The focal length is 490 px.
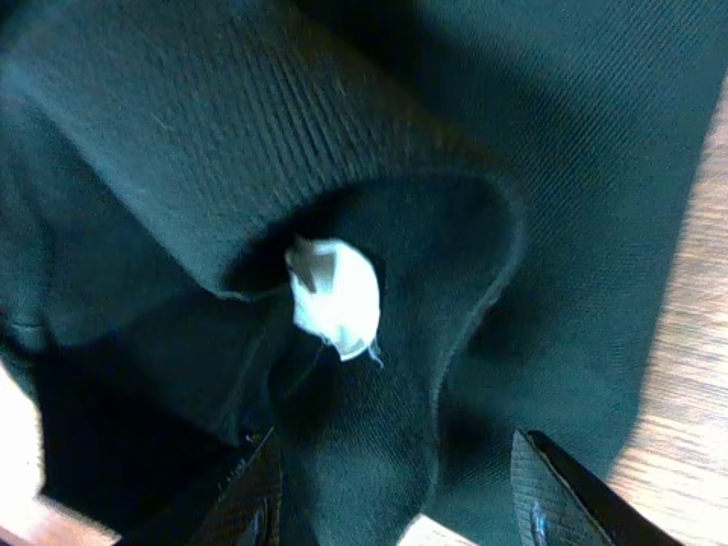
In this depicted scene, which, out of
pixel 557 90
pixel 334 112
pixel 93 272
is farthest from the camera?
pixel 93 272

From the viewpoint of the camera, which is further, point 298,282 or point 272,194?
point 298,282

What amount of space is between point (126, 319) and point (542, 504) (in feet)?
0.388

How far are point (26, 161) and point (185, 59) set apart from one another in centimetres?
6.0

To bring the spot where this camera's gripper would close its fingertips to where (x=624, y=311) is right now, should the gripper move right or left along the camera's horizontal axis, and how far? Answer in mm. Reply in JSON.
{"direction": "right", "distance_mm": 56}

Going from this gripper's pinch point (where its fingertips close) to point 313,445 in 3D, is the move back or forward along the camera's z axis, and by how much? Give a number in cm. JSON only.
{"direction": "forward", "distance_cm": 3.1}

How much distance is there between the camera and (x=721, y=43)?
0.094 m

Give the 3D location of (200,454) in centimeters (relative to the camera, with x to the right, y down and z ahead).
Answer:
(-4.4, 5.0, 13.9)

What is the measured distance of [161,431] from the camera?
0.140m

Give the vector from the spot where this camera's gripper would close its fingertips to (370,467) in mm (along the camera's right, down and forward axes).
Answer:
(-7, 12, 24)

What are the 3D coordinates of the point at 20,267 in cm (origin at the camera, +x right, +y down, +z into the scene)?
(-8.8, -0.1, 13.4)

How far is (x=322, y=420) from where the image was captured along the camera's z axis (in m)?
0.125

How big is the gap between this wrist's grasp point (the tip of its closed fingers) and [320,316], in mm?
41

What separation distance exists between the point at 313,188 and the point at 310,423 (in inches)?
2.66

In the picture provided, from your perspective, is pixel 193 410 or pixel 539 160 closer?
pixel 539 160

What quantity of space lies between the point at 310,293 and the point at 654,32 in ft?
0.310

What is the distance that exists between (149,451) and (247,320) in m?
0.042

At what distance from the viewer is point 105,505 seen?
0.396 feet

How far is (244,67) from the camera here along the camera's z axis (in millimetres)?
84

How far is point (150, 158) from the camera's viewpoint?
9.1 cm

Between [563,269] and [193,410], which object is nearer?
[563,269]

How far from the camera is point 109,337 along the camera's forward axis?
0.145m

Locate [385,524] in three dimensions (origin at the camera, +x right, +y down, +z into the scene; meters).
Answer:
(0.005, 0.061, 0.119)

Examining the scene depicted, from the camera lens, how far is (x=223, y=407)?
0.465 ft

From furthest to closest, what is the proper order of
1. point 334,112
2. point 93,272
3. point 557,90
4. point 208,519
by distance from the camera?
point 93,272
point 557,90
point 334,112
point 208,519

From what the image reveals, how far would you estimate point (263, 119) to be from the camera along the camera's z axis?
0.278ft

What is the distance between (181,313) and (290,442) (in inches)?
1.85
